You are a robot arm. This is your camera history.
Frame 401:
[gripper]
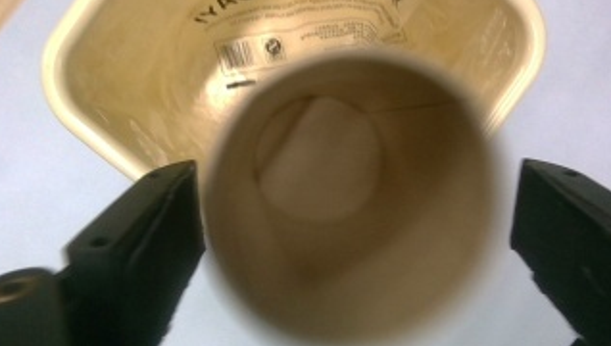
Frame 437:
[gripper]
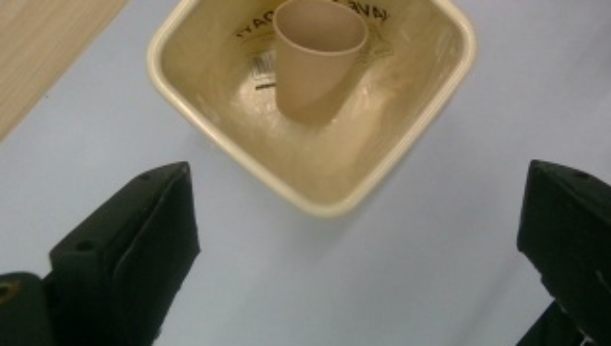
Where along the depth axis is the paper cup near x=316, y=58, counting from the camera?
0.288m
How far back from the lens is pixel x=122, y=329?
0.067m
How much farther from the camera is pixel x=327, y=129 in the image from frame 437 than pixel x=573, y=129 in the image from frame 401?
0.066m
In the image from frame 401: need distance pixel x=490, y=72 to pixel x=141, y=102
0.179m
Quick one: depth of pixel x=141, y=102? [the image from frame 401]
0.228m
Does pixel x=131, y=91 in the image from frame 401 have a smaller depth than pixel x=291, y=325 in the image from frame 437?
Yes
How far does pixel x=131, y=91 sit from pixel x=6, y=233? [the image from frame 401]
0.174m
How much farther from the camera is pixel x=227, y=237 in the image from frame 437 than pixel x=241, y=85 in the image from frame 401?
0.099m
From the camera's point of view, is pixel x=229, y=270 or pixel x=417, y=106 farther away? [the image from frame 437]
Pixel x=229, y=270
